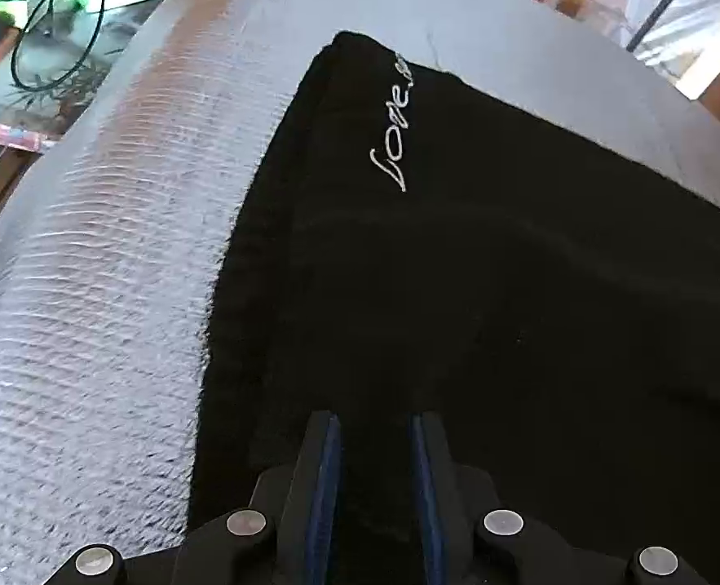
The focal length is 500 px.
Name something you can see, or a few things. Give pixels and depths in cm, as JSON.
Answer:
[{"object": "black garment", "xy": [548, 322], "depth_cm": 18.7}]

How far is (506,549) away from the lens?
6.9 cm

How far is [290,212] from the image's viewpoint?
17.7cm

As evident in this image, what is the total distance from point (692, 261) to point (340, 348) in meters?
0.242

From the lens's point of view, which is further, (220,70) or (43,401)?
(220,70)

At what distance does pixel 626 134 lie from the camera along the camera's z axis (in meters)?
0.358

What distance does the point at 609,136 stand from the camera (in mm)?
340

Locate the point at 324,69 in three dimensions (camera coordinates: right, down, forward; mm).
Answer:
(-17, -101, 213)

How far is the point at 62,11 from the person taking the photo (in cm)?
41.4

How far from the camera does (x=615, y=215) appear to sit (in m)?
0.251

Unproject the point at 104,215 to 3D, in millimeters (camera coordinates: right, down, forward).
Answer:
(-92, -28, 164)

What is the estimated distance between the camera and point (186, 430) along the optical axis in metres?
0.136

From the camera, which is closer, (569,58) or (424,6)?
(424,6)

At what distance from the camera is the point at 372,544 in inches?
4.65

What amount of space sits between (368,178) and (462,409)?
9.6cm

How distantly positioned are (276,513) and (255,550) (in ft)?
0.035

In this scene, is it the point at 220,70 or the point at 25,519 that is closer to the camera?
the point at 25,519

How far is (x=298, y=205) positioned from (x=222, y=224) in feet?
0.094
